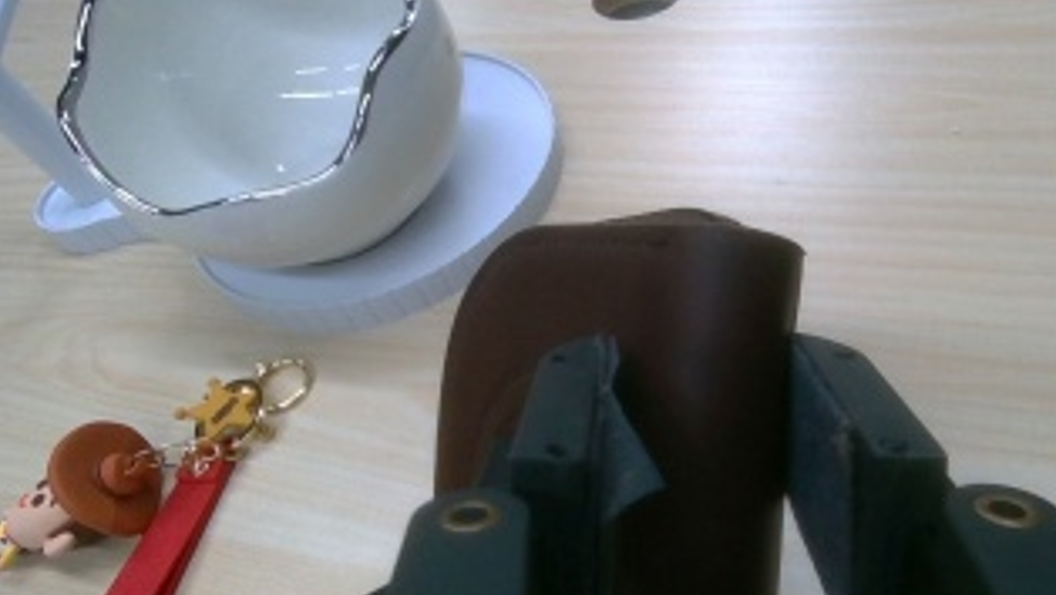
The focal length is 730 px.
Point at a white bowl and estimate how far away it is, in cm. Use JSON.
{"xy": [257, 102], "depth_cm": 29.5}
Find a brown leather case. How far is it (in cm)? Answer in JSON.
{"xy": [674, 280], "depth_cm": 9.4}
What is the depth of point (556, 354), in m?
0.095
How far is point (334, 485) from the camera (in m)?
0.244
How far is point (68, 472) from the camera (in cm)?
22.5
